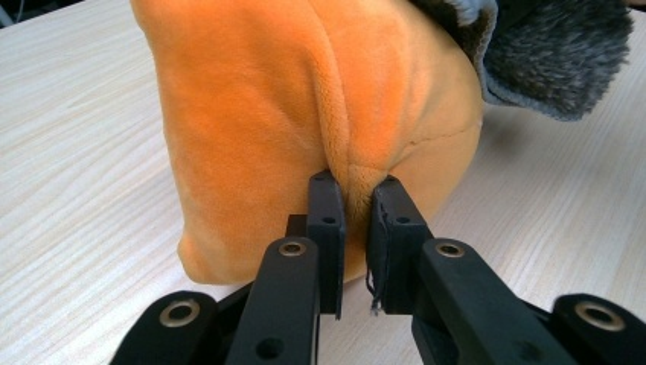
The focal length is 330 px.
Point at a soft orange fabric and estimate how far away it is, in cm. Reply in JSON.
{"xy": [310, 87], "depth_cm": 8.8}
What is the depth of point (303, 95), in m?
0.089
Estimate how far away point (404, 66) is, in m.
0.105
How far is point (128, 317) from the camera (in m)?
0.145
